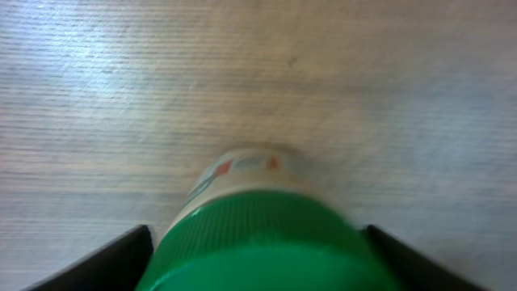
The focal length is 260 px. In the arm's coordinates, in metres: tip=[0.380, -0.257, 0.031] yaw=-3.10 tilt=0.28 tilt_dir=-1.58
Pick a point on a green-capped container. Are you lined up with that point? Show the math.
Green-capped container: pixel (255, 238)
Spot straight below the gripper: (256, 198)
Gap right in the picture ≈ -0.001 m
Gap up in the picture ≈ 0.022 m (measured in the arm's xy plane; from this camera angle, the point appears below the landing spot)
Picture right, in the arm's axes = (cos(yaw), sin(yaw)) = (cos(-3.10), sin(-3.10)) = (-0.999, -0.042)
Picture up, in the arm's axes = (-sin(yaw), cos(yaw)) = (0.042, -0.999)
Move = gap right · picture right + gap up · picture up = -0.001 · (-0.999, -0.042) + 0.022 · (0.042, -0.999) = (0.002, -0.022) m
New position = tip + move = (0.380, -0.257) + (0.002, -0.022) = (0.382, -0.279) m
Length of the move = √(0.002² + (-0.022)²) = 0.022 m
Lined up (within 0.02 m)? 0.022 ≥ 0.02, so no
